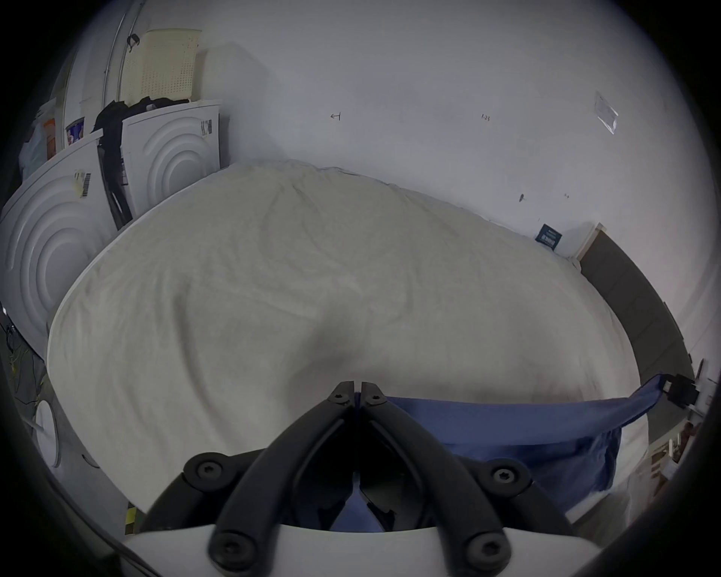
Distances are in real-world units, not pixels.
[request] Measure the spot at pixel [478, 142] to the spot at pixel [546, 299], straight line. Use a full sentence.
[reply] The estimated distance from the spot at pixel [546, 299] to the spot at pixel [478, 142] is 73.1 centimeters.
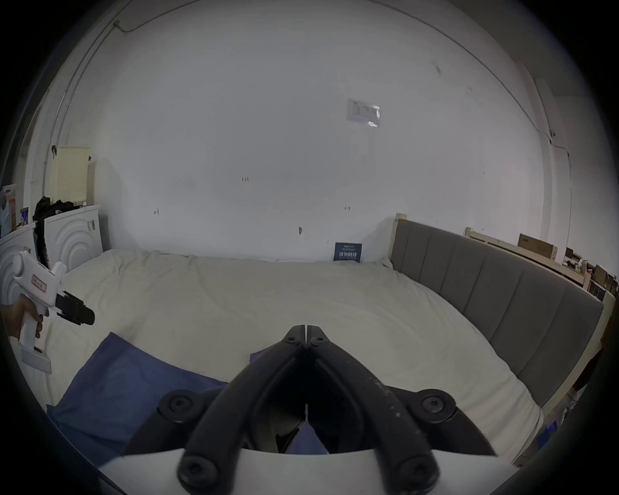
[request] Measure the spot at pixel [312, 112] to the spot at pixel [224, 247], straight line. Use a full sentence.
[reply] The estimated distance from the spot at pixel [224, 247] to the spot at pixel [312, 112] is 97.7 centimeters.
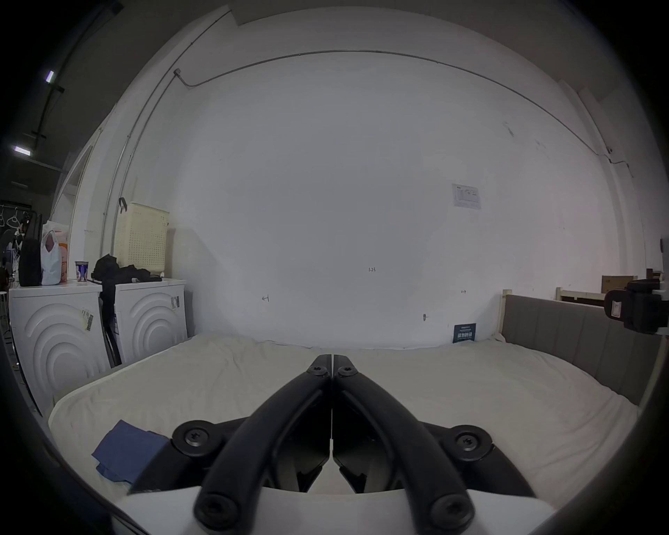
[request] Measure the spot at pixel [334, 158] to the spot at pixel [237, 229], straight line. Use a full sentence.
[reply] The estimated distance from the spot at pixel [237, 229] to the spot at pixel [334, 158] is 79.8 centimeters.
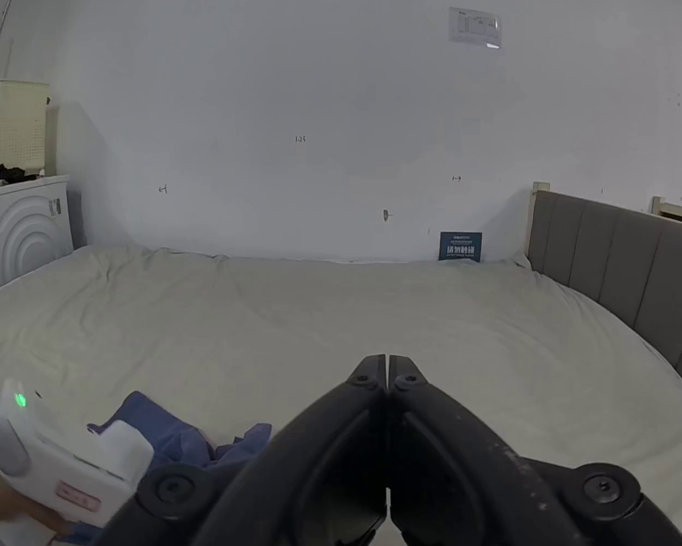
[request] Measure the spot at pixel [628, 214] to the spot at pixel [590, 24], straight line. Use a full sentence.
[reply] The estimated distance from the spot at pixel [590, 24] to the spot at pixel [628, 214] is 111.5 centimeters.
